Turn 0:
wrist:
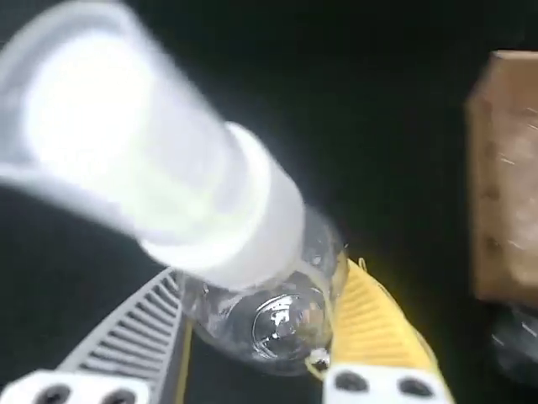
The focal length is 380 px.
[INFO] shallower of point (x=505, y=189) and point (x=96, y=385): point (x=96, y=385)
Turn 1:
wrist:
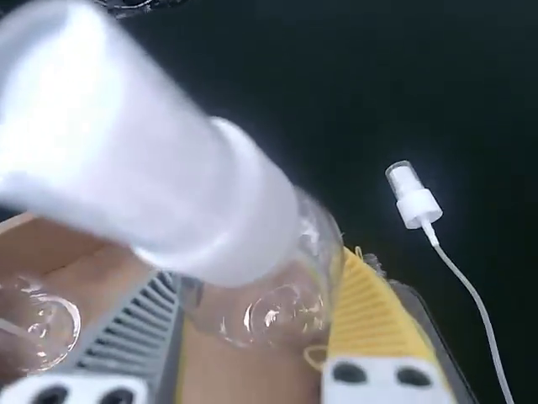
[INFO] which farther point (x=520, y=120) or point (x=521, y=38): point (x=521, y=38)
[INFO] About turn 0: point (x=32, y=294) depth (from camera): 0.267m
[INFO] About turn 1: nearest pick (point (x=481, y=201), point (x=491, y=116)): point (x=481, y=201)
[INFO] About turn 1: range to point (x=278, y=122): 0.290m
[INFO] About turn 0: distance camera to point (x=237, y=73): 0.326m
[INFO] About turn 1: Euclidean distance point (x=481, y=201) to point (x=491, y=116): 0.092m
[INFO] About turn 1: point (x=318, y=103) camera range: 0.304m
